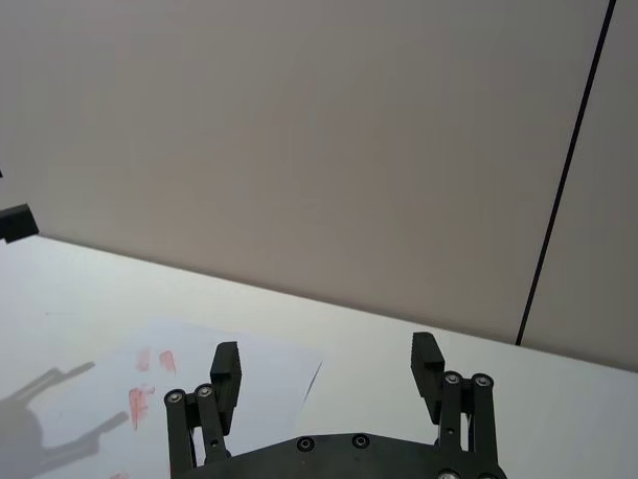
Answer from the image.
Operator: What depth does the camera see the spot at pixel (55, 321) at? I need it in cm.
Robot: about 45.0 cm
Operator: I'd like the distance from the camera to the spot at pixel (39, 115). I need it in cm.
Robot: about 52.0 cm
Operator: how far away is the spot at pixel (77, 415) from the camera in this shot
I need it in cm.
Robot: about 34.5 cm
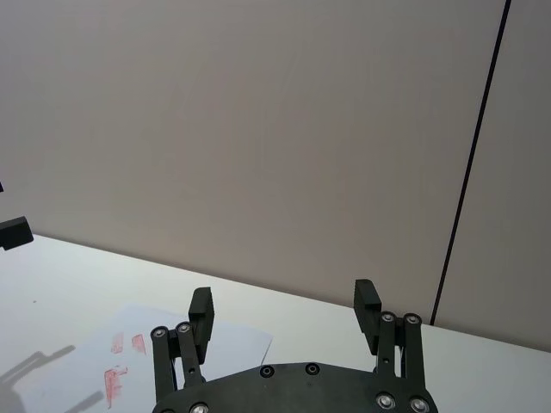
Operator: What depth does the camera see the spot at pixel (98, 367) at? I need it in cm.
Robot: about 35.7 cm
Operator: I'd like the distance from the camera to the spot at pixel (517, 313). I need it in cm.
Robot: about 37.8 cm
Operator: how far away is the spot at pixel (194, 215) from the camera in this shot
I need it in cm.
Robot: about 47.9 cm
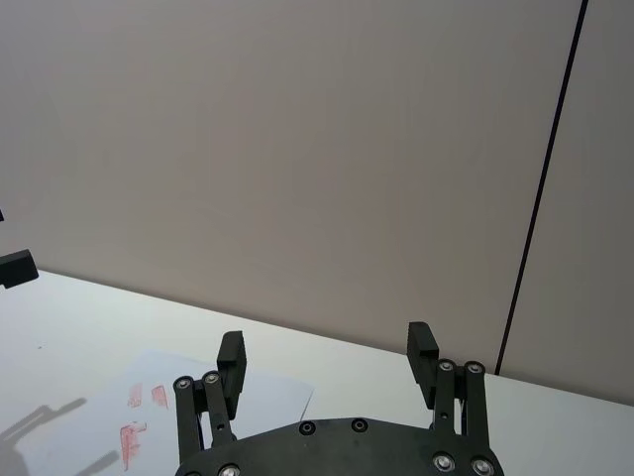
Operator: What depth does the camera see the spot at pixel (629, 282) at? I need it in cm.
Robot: about 33.9 cm
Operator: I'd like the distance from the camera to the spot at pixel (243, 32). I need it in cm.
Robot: about 36.6 cm
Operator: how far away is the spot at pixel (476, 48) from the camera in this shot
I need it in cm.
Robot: about 31.0 cm
